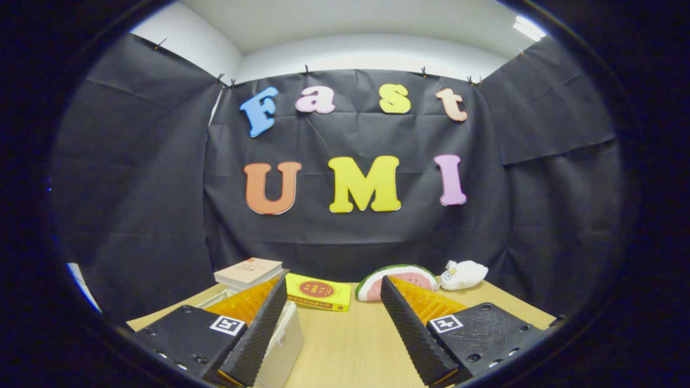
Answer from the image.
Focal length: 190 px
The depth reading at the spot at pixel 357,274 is 35.1 inches.
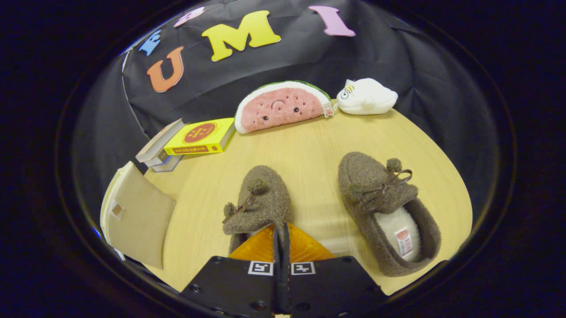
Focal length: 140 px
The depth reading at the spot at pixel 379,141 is 11.1 inches.
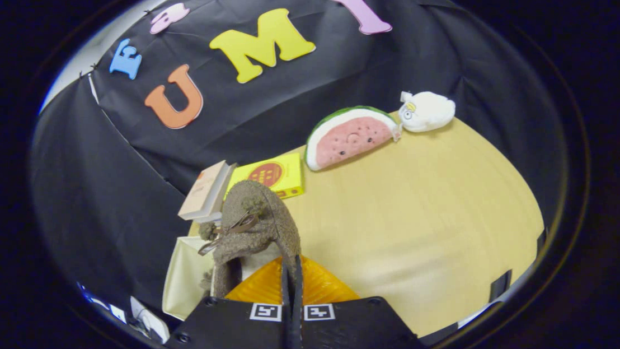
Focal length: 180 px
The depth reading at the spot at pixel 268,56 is 21.5 inches.
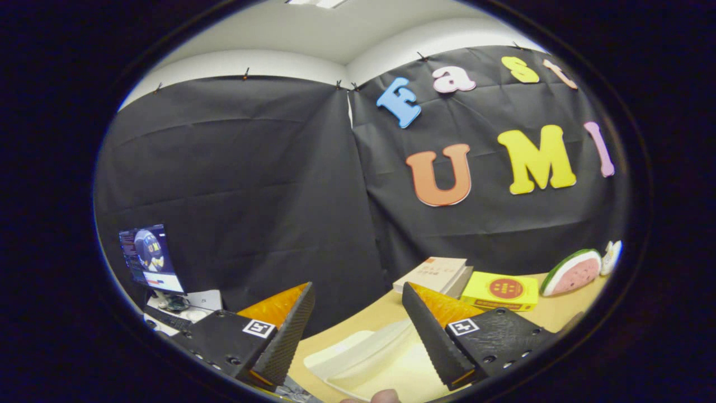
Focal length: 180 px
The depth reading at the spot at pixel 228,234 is 25.1 inches.
